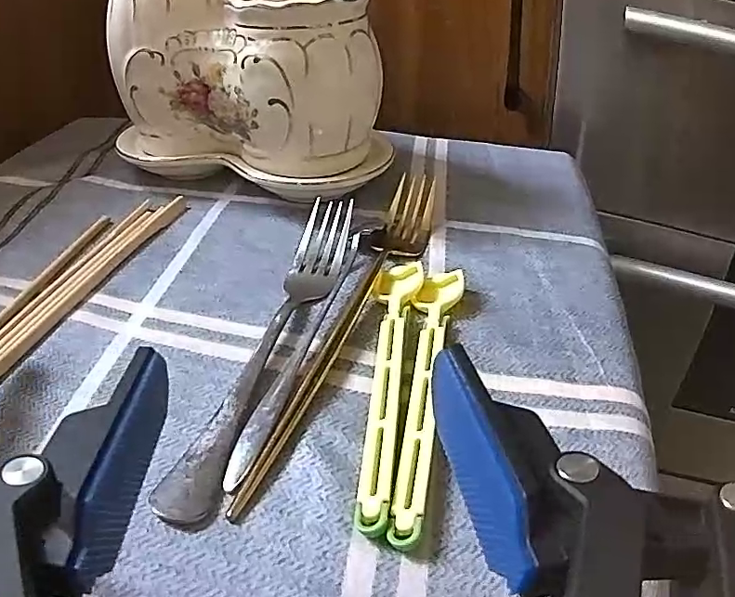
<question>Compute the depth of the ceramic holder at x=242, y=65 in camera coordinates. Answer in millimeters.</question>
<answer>271 millimeters</answer>
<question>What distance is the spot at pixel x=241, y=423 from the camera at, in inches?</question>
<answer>7.6 inches</answer>
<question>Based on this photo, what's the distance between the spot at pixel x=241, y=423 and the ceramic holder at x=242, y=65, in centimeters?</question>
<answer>18.2 centimeters</answer>
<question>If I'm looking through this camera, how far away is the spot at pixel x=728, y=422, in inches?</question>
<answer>21.7 inches</answer>
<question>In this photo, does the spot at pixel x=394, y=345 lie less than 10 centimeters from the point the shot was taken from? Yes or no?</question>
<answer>no</answer>
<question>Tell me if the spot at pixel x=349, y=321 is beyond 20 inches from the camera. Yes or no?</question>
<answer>no</answer>
